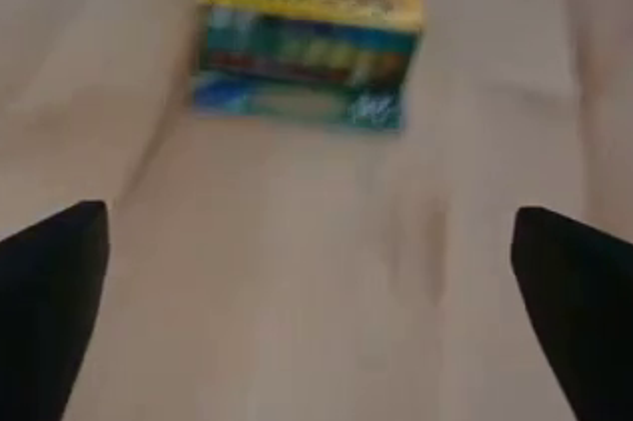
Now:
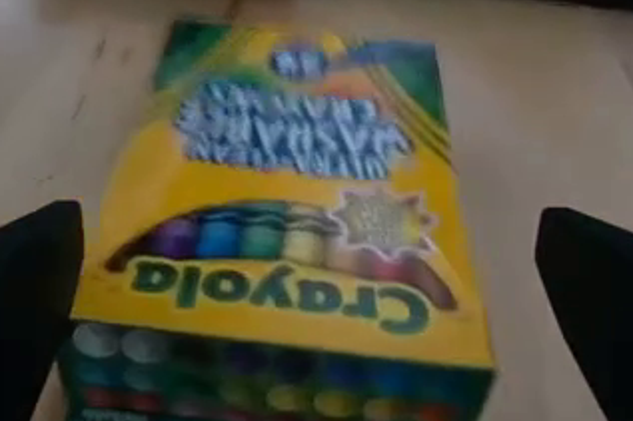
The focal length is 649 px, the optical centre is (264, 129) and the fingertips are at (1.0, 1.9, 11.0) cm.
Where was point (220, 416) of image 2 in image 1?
[280, 72]
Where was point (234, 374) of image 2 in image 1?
[289, 40]
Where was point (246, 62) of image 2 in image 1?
out of view
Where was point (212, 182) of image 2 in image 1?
out of view
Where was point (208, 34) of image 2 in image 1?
out of view
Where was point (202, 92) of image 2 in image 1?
out of view
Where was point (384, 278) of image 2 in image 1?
out of view
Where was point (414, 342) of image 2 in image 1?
[382, 21]
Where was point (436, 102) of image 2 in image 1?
out of view
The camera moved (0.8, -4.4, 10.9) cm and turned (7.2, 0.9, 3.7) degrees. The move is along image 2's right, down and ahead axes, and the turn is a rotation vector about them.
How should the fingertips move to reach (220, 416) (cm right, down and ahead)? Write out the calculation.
In image 1: (280, 72)
Lens distortion: small
Corrected for the turn = (280, 72) rotated by (-7.2, -0.9, -3.7) degrees = (269, 153)
Shift in y = 153 - 416 = -263 px
Pixels from centre = 153 - 129 = 24 px
Depth = (focal length * move down - pixels from centre * move ahead) / shift = (649 * (-4.4) - 24 * 10.9) / (-263) = (-2855.6 - 261.6) / (-263) = -3117.2 / (-263) = 11.9 cm
Right of the camera = (x - centre x) * depth / focal length = (220 - 264) * 11.9 / 649 = -0.8 cm
Down from the camera = (y - centre y) * depth / focal length = (416 - 129) * 11.9 / 649 = 5.3 cm
From the fingertips = (right, down, depth) - fingertips = (-0.8, 5.3, 11.9) - (1.0, 1.9, 11.0) = (-1.8, 3.4, 0.9) cm
Between the fingers? no
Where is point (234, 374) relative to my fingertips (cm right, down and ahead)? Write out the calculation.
In image 1: (289, 40)
Lens distortion: small
Corrected for the turn = (289, 40) rotated by (-7.2, -0.9, -3.7) degrees = (275, 121)
Shift in y = 121 - 374 = -253 px
Pixels from centre = 121 - 129 = -8 px
Depth = (focal length * move down - pixels from centre * move ahead) / shift = (649 * (-4.4) - (-8) * 10.9) / (-253) = (-2855.6 - (-87.2)) / (-253) = -2768.4 / (-253) = 10.9 cm
Right of the camera = (x - centre x) * depth / focal length = (234 - 264) * 10.9 / 649 = -0.5 cm
Down from the camera = (y - centre y) * depth / focal length = (374 - 129) * 10.9 / 649 = 4.1 cm
From the fingertips = (right, down, depth) - fingertips = (-0.5, 4.1, 10.9) - (1.0, 1.9, 11.0) = (-1.5, 2.2, -0.1) cm
Between the fingers? no
